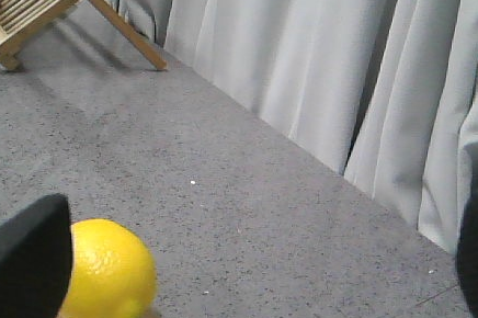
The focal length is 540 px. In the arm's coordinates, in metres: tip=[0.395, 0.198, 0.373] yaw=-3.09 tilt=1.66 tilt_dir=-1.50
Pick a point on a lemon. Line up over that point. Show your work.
Lemon: at (111, 292)
Spot straight below the gripper: below the image
Error right in the image ~ -0.065 m
Error up in the image ~ 0.183 m
Image right, in the arm's axes = (cos(yaw), sin(yaw)) = (cos(-3.09), sin(-3.09)) = (-0.999, -0.052)
Image up, in the arm's axes = (-sin(yaw), cos(yaw)) = (0.052, -0.999)
Move = error right * image right + error up * image up = -0.065 * (-0.999, -0.052) + 0.183 * (0.052, -0.999) = (0.074, -0.179) m
Goal = tip + move = (0.395, 0.198) + (0.074, -0.179) = (0.469, 0.019) m
Distance to move = sqrt(0.074**2 + (-0.179)**2) = 0.194 m
Lined up before moving (within 0.02 m)? 0.194 >= 0.02, so no
